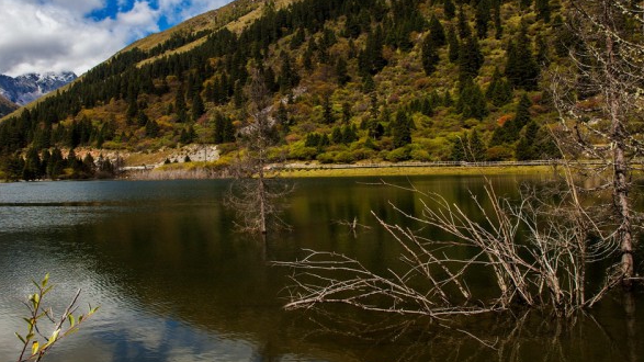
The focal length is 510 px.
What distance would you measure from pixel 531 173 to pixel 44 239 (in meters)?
66.7

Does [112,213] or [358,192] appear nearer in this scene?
[112,213]

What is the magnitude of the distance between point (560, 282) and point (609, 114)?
22.9ft

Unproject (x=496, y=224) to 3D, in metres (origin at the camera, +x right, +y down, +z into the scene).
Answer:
(10.86, 2.67, 34.63)

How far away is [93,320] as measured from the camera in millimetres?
18976

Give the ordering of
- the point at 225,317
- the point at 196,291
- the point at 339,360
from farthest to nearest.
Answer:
the point at 196,291, the point at 225,317, the point at 339,360

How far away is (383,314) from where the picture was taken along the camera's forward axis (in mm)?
19301

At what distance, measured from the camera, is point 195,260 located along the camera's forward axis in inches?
1140

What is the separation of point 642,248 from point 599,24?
626 inches

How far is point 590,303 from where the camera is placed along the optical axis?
17.9m

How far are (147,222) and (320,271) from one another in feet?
81.4

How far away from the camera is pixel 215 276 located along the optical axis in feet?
82.2

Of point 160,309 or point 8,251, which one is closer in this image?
point 160,309

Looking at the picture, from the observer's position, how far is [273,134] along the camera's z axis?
38.2 meters

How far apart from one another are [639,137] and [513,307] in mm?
6978

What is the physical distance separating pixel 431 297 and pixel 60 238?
28743mm

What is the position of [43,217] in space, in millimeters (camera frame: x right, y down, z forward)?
(-28469, 3730, 49695)

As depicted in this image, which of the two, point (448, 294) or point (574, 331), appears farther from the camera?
point (448, 294)

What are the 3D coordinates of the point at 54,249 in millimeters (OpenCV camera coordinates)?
(-17813, 4518, 32556)

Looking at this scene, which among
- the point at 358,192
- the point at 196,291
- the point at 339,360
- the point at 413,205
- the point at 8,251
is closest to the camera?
the point at 339,360

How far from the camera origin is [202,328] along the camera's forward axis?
18054mm

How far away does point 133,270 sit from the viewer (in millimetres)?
26935

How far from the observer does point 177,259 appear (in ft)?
96.5
